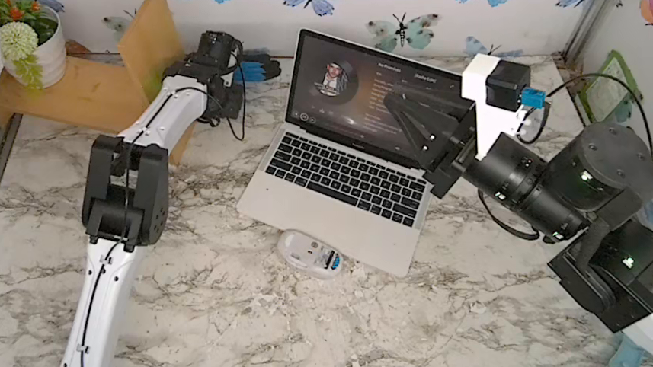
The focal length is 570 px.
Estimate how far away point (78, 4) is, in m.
1.165
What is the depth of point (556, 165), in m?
0.480
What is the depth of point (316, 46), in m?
0.998
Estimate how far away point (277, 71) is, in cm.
117.9
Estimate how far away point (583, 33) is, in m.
1.200
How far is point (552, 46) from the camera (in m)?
1.245
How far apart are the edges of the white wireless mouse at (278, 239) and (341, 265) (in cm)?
10.8
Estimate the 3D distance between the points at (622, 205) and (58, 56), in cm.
89.4
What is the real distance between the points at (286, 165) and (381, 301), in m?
0.289
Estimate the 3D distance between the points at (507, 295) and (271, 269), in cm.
37.5
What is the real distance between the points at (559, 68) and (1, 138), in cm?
116.7
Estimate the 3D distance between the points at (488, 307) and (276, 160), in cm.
42.6
